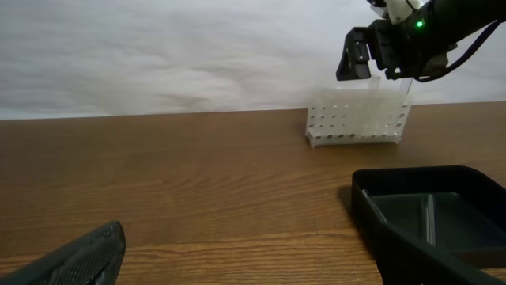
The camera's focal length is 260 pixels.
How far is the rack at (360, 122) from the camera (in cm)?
48.2
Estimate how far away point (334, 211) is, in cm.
34.3
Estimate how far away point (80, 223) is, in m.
0.325
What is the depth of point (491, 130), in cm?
54.8
